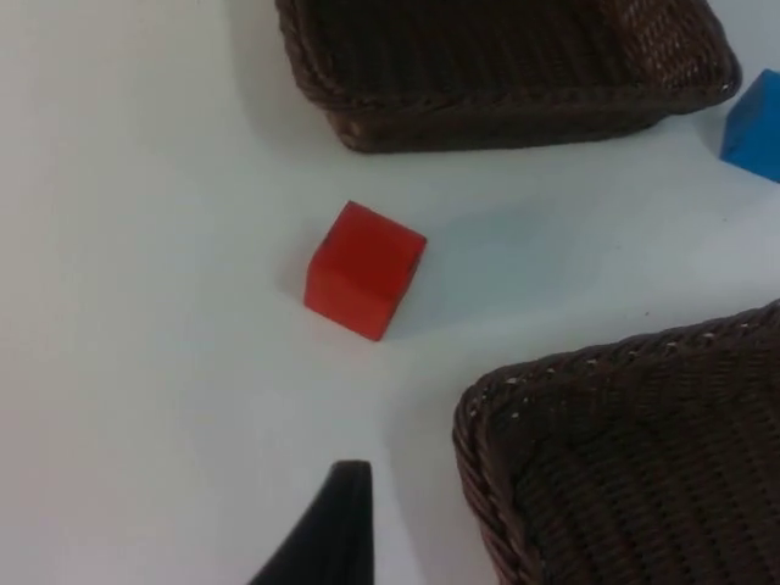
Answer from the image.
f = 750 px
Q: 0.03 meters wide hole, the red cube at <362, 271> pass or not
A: no
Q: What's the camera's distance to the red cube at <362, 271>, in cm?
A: 39.3 centimeters
